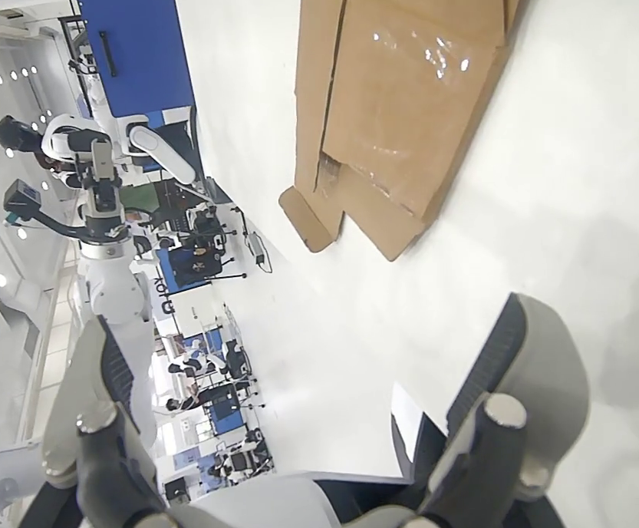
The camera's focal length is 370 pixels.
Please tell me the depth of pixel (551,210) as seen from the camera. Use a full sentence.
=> From where the picture was taken, pixel (551,210) is about 13.5 centimetres away.
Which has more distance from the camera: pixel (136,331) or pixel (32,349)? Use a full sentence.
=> Of pixel (32,349) and pixel (136,331), the more remote from the camera is pixel (32,349).
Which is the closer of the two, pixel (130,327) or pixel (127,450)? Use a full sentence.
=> Of pixel (130,327) and pixel (127,450), nearest the camera position is pixel (127,450).
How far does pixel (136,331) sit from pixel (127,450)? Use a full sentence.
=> The actual distance between pixel (127,450) and pixel (136,331) is close to 56.2 centimetres.
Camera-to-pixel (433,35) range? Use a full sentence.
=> From the look of it, pixel (433,35) is 14.7 centimetres from the camera.
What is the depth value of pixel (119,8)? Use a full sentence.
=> The estimated depth of pixel (119,8) from the camera is 120.4 centimetres.
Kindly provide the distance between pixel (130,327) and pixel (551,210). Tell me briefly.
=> Going straight from pixel (130,327) to pixel (551,210) covers 58.3 centimetres.
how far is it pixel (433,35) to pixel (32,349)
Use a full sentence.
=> In the real scene, pixel (433,35) and pixel (32,349) are separated by 742.3 centimetres, point to point.
